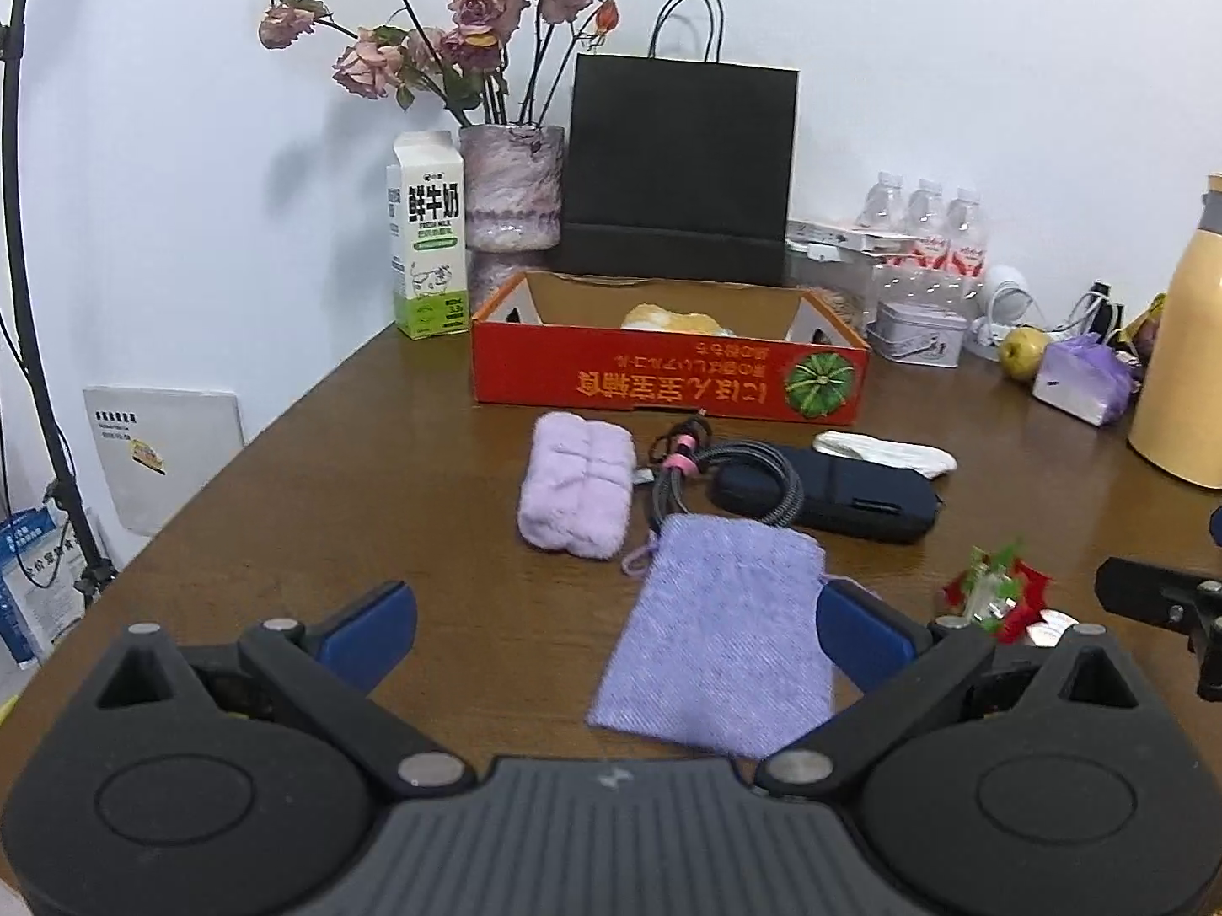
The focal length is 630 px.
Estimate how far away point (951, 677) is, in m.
0.075
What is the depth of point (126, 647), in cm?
7.0
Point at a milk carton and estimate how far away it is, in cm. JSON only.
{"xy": [426, 186], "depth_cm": 62.1}
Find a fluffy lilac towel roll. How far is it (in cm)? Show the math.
Location: (580, 472)
Edge pixels: (527, 475), (630, 496)
Span in the image = √((630 - 527)² + (496 - 475)²) = 105 px
Real span ≈ 5.6 cm
Depth = focal length × real span / span in the image = 630 × 5.6 / 105 = 33.6 cm
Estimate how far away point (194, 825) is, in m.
0.041
